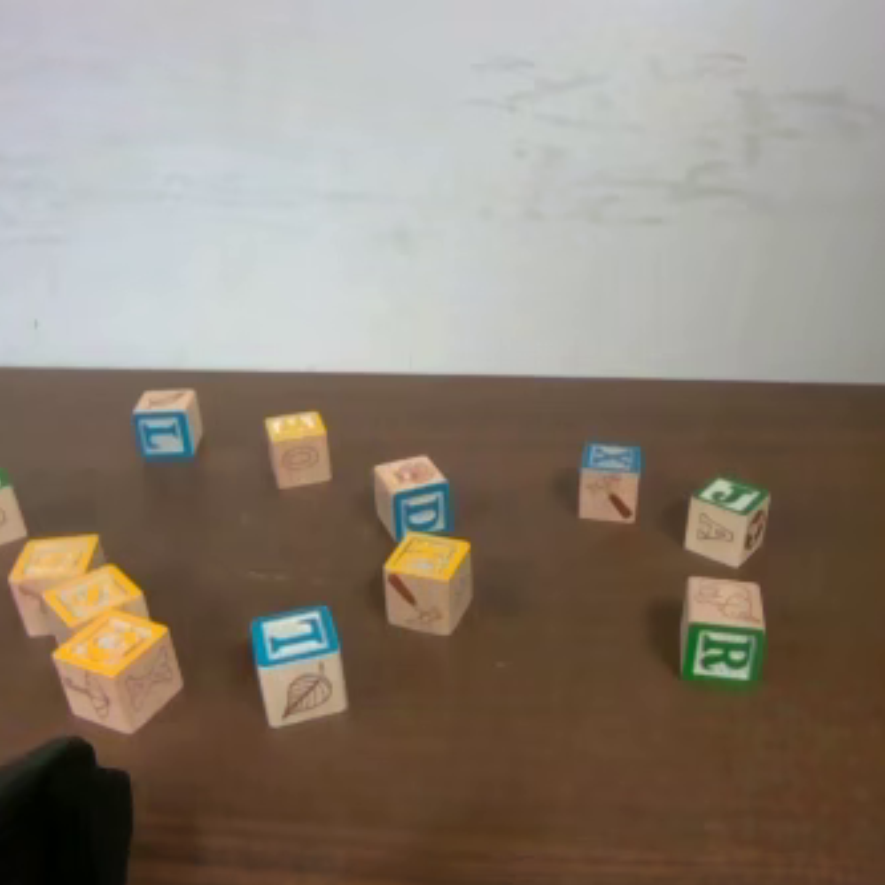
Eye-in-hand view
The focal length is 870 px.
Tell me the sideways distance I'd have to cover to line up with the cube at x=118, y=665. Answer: Laterally, the cube at x=118, y=665 lies away from the gripper tips by 15 cm left.
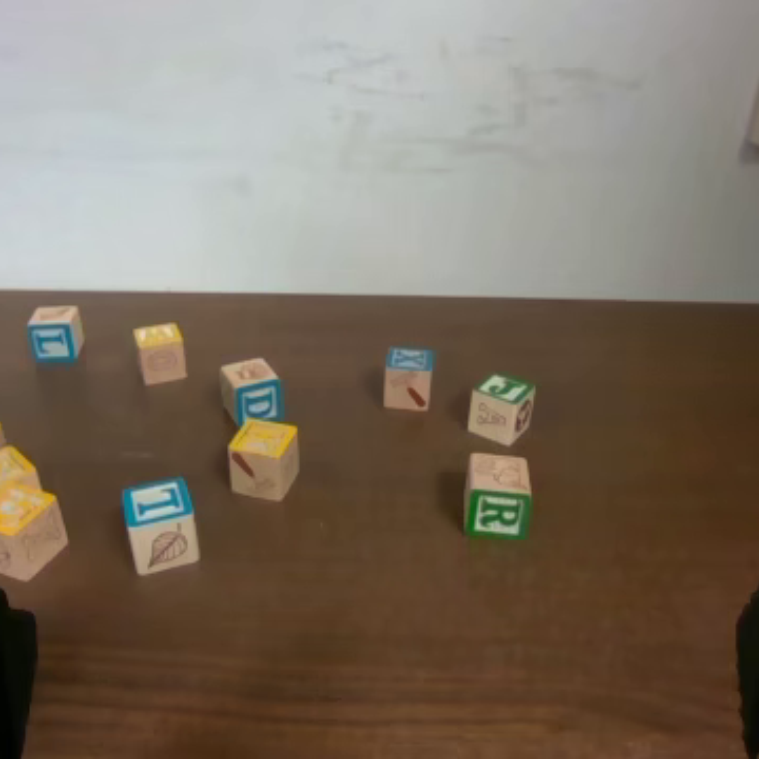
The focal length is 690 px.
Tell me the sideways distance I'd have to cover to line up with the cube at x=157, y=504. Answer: Laterally, the cube at x=157, y=504 lies away from the gripper tips by 9 cm left.
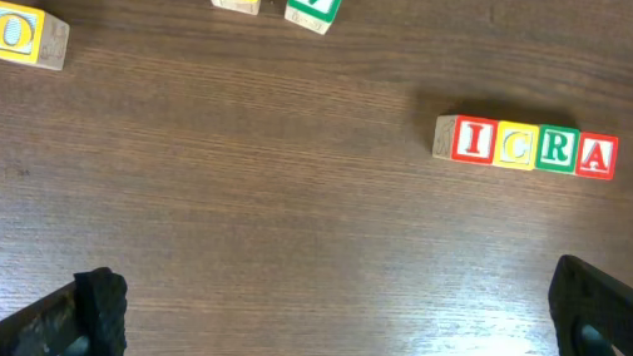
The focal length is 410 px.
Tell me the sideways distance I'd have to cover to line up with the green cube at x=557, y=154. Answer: Laterally, the green cube at x=557, y=154 lies away from the gripper tips by 16 cm right.
